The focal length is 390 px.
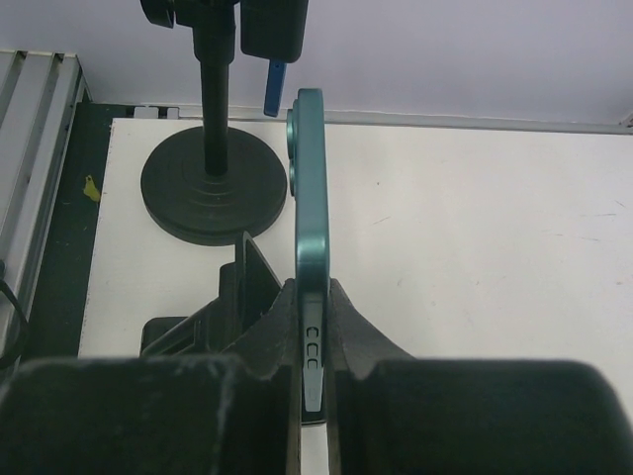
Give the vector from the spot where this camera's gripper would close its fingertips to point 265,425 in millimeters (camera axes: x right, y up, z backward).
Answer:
(-6, -7, 97)

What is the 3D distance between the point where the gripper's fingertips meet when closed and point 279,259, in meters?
0.144

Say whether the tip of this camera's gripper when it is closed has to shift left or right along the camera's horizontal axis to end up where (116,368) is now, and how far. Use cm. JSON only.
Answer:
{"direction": "left", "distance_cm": 1.7}

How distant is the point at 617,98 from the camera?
0.516m

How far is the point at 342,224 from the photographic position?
1.046ft

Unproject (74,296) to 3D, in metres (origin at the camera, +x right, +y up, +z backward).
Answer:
(-0.161, -0.035, -0.254)

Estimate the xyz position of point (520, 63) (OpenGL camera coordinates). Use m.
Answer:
(0.236, 0.208, -0.444)

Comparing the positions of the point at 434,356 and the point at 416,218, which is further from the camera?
the point at 416,218

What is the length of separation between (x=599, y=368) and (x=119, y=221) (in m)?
0.379

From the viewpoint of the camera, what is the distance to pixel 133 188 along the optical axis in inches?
11.84

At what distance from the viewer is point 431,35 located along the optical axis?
0.396 meters

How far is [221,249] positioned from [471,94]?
0.371 meters

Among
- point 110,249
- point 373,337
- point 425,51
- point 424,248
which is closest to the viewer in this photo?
point 373,337

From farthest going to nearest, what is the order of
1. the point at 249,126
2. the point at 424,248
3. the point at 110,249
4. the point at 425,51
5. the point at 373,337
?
the point at 425,51
the point at 249,126
the point at 424,248
the point at 110,249
the point at 373,337

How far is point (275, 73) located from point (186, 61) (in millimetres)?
250

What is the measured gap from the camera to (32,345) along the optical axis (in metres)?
0.234

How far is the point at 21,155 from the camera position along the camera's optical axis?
0.297 m

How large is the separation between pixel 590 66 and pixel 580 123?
92 mm

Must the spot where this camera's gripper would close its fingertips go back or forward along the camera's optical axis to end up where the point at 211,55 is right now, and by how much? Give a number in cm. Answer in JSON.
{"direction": "forward", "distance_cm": 6.1}

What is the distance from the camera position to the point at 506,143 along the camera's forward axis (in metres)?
0.417

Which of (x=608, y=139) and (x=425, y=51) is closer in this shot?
(x=425, y=51)

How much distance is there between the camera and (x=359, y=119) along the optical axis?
446 millimetres

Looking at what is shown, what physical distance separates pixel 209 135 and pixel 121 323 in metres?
0.137

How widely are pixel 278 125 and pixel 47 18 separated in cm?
21.4

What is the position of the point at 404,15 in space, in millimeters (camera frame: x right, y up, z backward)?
(84, 222, -373)

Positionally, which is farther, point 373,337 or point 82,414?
point 373,337

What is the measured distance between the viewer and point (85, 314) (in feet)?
0.803
